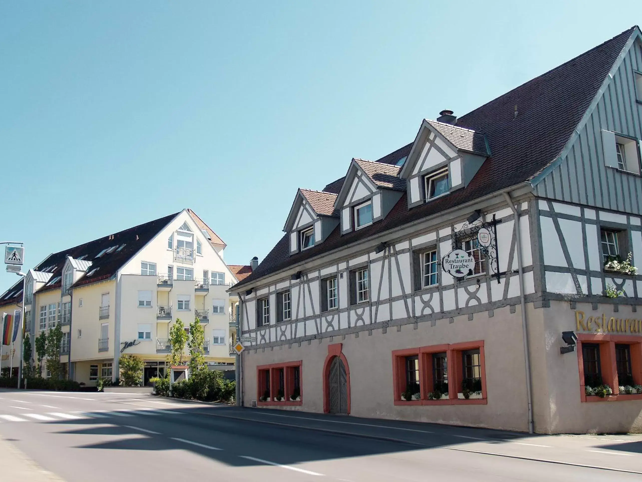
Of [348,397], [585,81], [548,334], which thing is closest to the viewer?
[548,334]

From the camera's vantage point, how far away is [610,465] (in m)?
11.2

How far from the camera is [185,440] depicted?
576 inches

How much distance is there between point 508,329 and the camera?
58.4 feet

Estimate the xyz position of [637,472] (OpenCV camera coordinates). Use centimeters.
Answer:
(455, 332, 1049)

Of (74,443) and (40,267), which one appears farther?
(40,267)

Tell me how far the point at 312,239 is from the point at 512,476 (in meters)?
18.7

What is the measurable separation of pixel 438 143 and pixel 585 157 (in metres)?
4.29

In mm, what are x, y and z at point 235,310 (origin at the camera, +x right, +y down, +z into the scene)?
(-7454, 6091, 63952)

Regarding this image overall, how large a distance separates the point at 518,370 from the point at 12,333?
5873 centimetres

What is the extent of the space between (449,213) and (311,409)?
404 inches

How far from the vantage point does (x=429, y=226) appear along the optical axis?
67.2 ft

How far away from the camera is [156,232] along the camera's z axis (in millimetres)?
59025

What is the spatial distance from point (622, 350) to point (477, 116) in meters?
9.67

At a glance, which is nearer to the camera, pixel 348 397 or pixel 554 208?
pixel 554 208

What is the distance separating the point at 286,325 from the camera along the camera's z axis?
28.3 m

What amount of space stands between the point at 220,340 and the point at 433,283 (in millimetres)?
43086

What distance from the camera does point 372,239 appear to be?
890 inches

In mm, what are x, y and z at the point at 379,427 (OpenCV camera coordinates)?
(1431, 4605, 18029)

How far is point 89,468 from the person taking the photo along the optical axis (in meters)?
10.8

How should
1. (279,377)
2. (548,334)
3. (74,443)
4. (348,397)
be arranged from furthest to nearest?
(279,377)
(348,397)
(548,334)
(74,443)

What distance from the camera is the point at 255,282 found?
30661 mm

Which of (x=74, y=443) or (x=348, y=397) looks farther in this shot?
(x=348, y=397)
